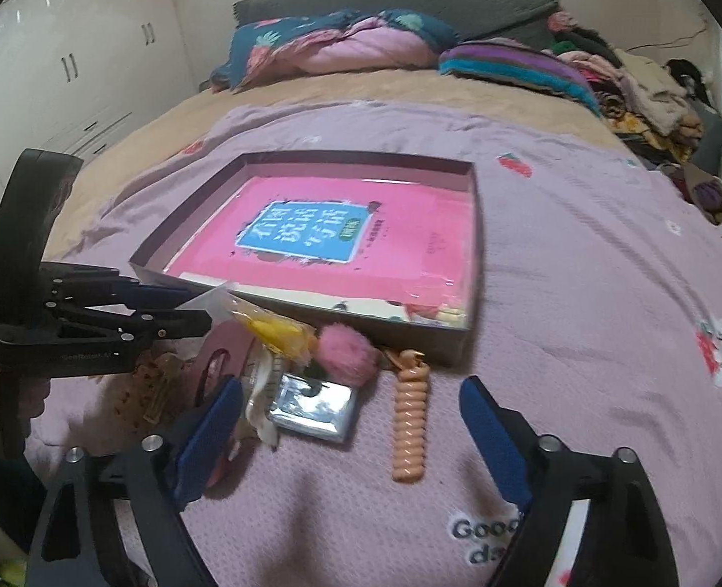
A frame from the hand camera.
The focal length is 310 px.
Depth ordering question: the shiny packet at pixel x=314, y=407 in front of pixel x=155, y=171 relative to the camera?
yes
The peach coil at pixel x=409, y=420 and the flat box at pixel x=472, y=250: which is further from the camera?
the flat box
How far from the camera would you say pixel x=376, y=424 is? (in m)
0.171 metres
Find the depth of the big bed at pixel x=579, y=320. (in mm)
197 millimetres
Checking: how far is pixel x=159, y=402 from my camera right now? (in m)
0.154 metres
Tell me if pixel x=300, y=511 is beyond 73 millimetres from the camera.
yes
